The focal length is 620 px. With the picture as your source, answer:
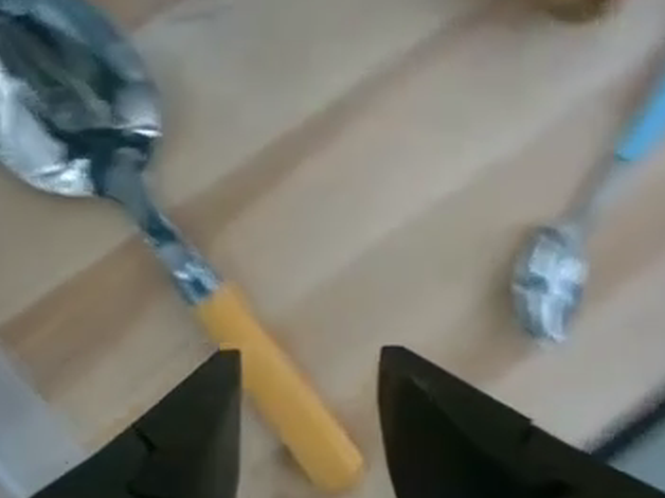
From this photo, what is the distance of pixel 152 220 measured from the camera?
16.0 centimetres

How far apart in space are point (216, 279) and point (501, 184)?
9.7 cm

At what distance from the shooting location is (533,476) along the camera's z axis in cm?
6.5

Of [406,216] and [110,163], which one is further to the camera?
[406,216]

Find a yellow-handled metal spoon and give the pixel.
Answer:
(150, 233)

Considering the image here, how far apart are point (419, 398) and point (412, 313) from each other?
12.3 cm

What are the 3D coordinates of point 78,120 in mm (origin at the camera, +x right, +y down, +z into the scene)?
(-60, -30, 138)

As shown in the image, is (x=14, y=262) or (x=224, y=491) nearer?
(x=224, y=491)

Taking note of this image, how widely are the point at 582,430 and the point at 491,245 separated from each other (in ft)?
0.339

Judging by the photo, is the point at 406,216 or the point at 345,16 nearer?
the point at 345,16

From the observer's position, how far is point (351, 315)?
200mm

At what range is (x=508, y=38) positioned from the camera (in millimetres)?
190

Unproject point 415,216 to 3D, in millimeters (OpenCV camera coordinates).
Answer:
(25, -10, 197)

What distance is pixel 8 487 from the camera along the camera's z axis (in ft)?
0.541

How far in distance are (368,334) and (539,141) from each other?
0.083 metres

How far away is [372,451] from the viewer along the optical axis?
22.3 centimetres

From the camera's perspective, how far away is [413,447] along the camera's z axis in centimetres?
8.8

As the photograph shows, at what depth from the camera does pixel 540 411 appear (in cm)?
24.9
